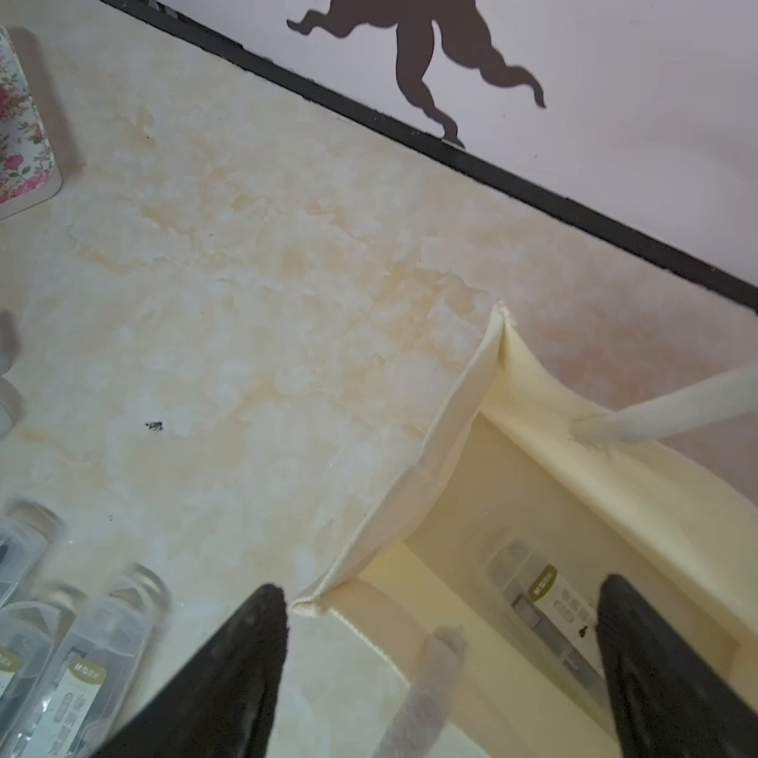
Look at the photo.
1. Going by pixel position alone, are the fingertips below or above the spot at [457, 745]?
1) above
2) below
1) above
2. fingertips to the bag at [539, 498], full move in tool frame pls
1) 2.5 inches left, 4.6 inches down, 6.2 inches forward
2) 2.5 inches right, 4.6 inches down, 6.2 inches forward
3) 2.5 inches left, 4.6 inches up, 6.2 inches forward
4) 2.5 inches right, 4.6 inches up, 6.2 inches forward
2) 2.5 inches right, 4.6 inches down, 6.2 inches forward
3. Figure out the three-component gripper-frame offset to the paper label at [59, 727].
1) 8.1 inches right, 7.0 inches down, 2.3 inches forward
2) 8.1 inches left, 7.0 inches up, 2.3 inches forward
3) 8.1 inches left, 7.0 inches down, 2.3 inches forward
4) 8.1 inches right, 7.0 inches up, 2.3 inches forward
3) 8.1 inches left, 7.0 inches down, 2.3 inches forward
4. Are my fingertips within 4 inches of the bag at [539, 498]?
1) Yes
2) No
2) No
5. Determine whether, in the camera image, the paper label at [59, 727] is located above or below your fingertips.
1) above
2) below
2) below
